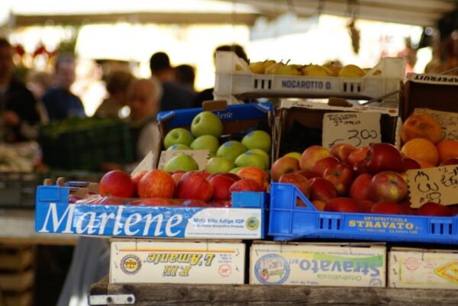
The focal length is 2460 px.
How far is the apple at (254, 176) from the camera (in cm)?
558.0
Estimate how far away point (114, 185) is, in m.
5.505
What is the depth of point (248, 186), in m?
5.466
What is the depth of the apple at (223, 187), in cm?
553.0
